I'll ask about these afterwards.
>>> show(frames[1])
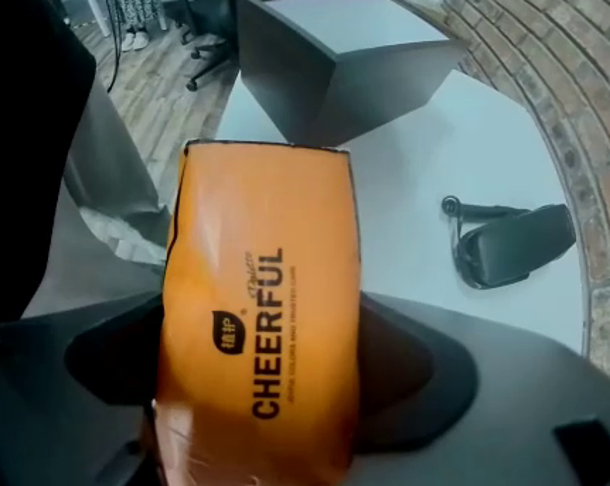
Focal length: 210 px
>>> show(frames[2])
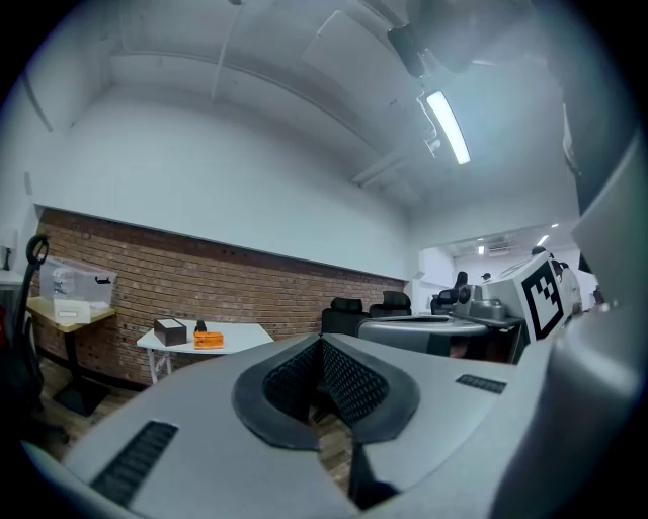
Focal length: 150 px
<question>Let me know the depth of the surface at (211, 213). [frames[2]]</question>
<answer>Roughly 1063 millimeters.</answer>
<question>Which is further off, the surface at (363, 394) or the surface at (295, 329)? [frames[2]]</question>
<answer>It would be the surface at (295, 329).</answer>
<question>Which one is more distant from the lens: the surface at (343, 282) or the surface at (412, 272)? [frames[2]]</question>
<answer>Farther: the surface at (412, 272)</answer>
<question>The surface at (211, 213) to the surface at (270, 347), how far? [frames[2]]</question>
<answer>Estimated: 1383 millimeters.</answer>
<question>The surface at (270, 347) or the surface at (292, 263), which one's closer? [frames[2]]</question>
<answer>The surface at (270, 347) sits closer.</answer>
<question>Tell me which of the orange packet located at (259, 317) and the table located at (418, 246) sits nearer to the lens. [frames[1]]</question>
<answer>The orange packet, I think.</answer>
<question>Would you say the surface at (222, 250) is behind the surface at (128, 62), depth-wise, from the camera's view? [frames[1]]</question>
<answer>no</answer>
